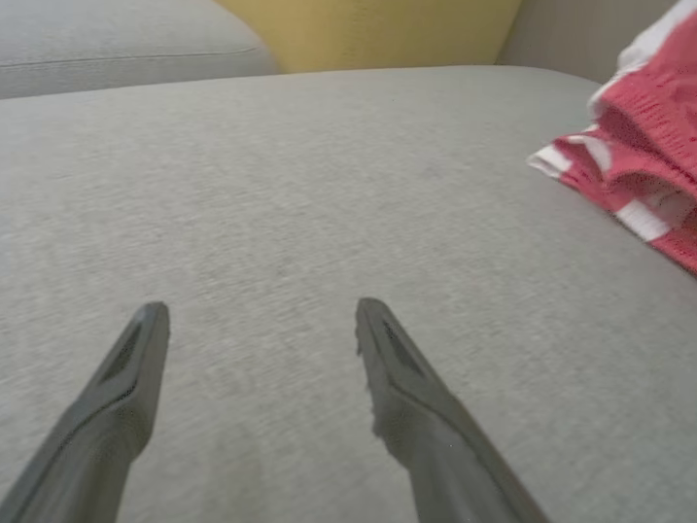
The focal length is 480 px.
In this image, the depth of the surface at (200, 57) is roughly 19.0 in.
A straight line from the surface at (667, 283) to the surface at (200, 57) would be 17.5 in long.
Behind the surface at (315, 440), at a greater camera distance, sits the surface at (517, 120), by 9.1 in.
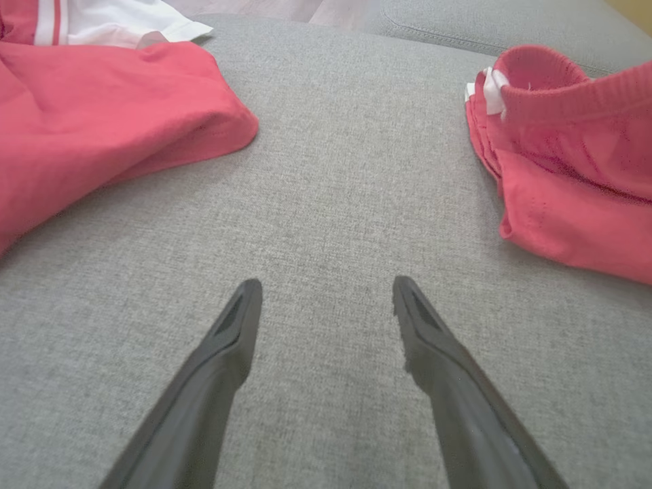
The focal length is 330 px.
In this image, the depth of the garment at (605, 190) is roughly 5.8 in.
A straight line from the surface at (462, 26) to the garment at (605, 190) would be 18.2 in long.
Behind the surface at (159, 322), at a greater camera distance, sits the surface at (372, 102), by 4.0 in.
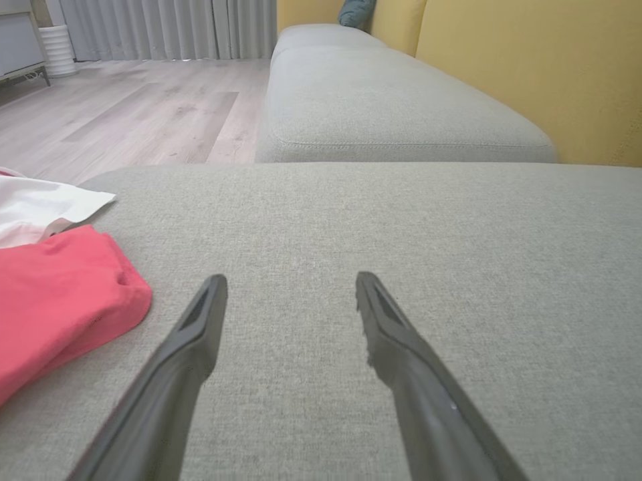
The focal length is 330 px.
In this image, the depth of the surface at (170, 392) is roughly 2.5 in.
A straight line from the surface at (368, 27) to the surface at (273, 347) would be 95.7 in long.
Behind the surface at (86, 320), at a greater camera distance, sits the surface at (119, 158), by 43.3 in.
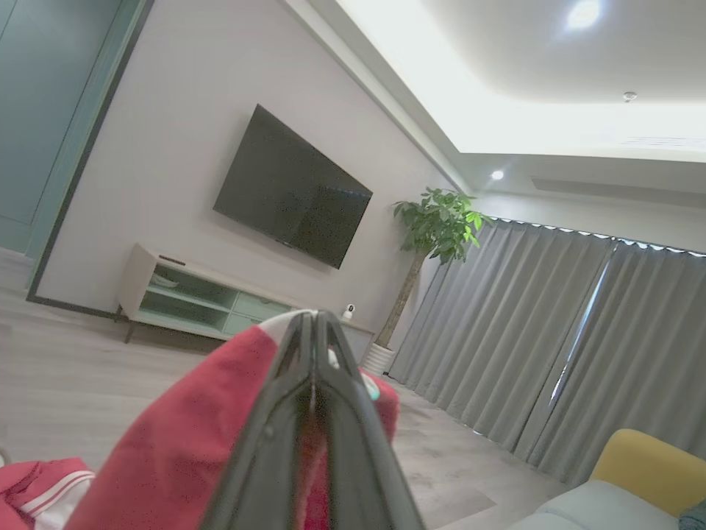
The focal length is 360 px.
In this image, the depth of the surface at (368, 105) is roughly 117.9 in.
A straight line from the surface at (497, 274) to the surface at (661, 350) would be 56.4 in long.
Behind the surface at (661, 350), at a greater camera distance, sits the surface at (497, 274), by 39.0 in.
